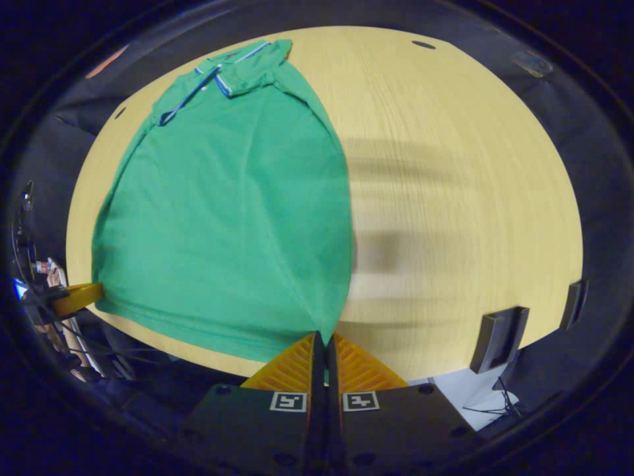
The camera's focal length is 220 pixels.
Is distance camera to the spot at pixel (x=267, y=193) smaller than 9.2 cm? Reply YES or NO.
NO
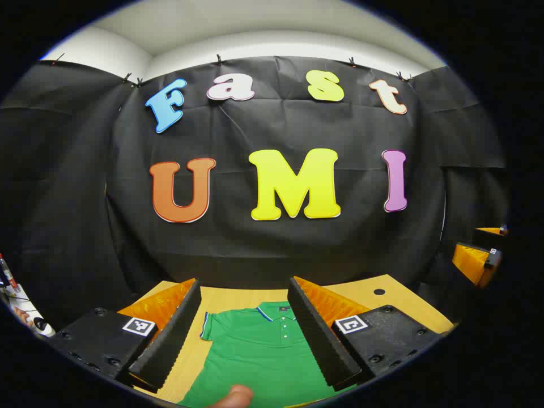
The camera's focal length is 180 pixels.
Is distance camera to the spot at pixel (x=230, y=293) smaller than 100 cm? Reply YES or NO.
YES
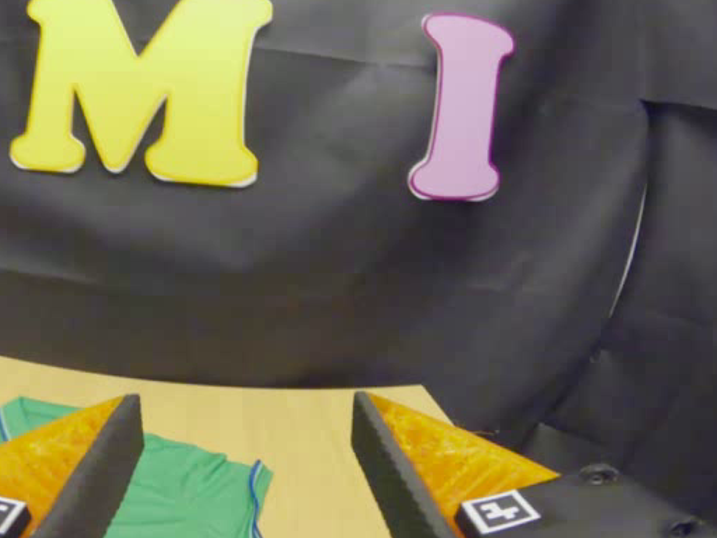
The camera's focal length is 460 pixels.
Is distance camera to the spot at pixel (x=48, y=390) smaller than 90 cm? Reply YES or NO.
YES
